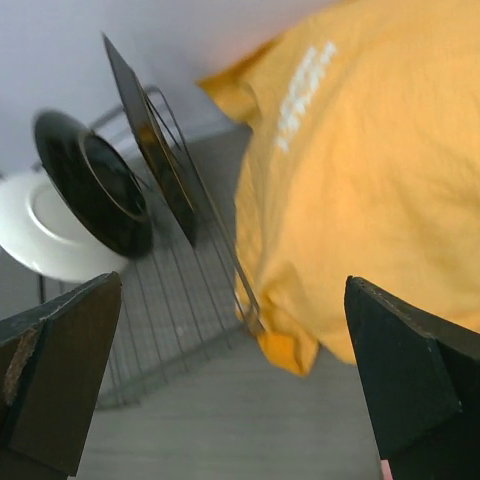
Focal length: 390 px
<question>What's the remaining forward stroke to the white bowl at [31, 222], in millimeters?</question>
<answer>245 millimeters.</answer>
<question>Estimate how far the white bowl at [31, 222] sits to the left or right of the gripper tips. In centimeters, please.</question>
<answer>25.4 centimeters left.</answer>
